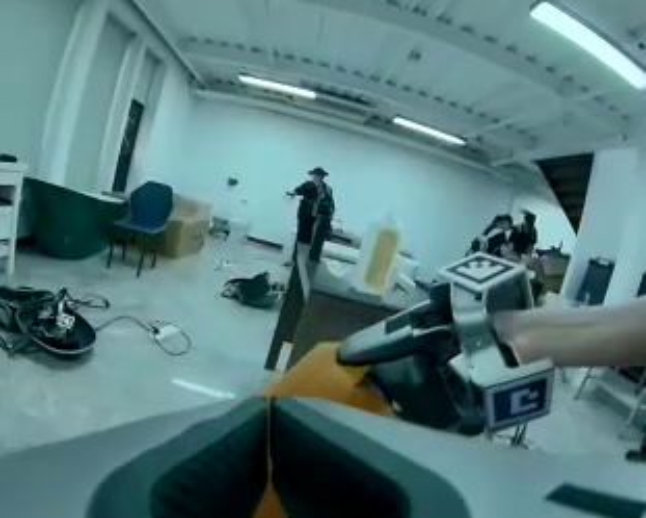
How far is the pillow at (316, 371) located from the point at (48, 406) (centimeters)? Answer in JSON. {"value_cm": 121.8}
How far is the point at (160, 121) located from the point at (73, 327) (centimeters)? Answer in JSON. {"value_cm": 354.6}
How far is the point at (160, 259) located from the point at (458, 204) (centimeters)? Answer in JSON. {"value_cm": 431.5}
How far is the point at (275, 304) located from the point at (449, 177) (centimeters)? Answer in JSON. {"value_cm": 354.4}
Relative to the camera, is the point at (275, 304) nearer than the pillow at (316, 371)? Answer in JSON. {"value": false}
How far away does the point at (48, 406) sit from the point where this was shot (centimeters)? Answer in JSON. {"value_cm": 82.8}
